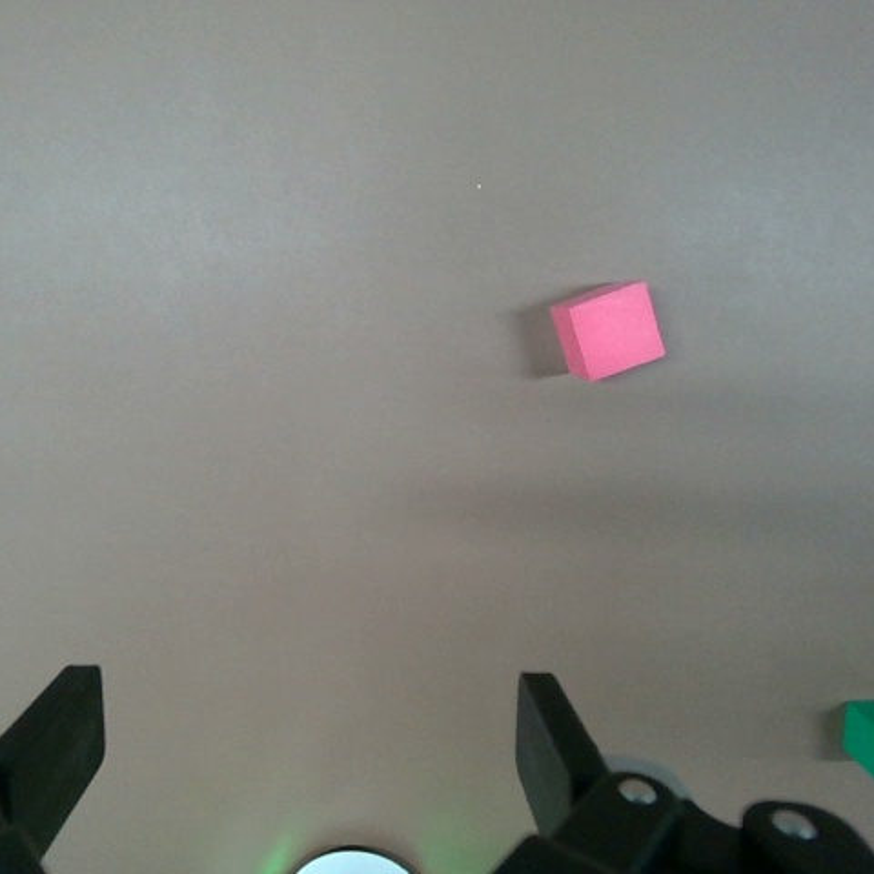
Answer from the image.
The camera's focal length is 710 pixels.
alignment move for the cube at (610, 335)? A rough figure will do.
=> 8 inches right, then 4 inches up.
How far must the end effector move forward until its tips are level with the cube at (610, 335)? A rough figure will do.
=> ~15 inches.
